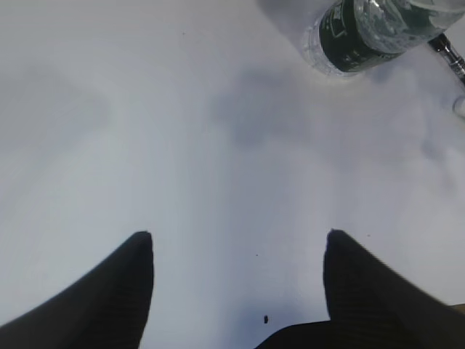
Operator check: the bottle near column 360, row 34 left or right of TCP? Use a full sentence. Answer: The lateral correction needed for the bottle near column 360, row 34 is to the right.
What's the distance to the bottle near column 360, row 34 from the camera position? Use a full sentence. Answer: The bottle near column 360, row 34 lies at roughly 0.245 meters from the camera.
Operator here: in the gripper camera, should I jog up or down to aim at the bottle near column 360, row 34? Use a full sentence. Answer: Judging by the wrist camera, the tool tip reaches alignment with the bottle near column 360, row 34 by moving up.
